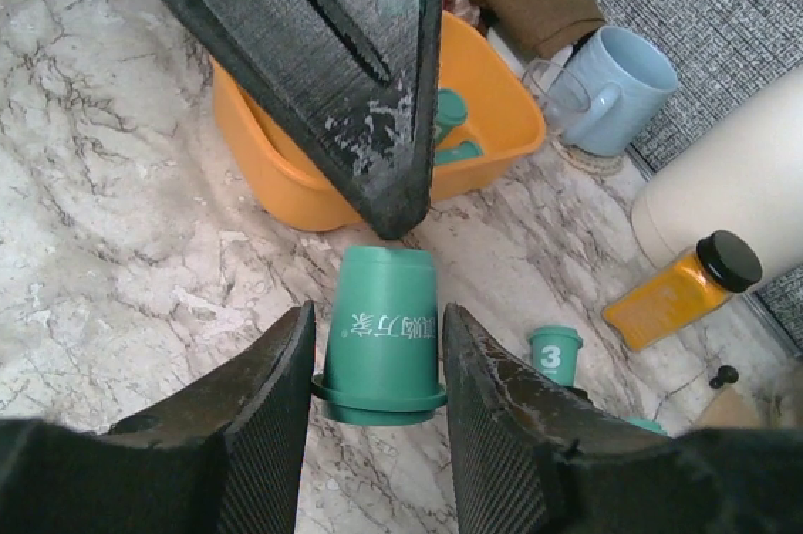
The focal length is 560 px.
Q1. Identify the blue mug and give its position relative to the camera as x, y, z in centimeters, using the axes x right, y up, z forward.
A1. (19.8, 15.7, 49.4)

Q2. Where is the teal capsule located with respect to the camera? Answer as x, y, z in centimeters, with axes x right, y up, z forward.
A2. (-0.1, -1.8, 13.2)

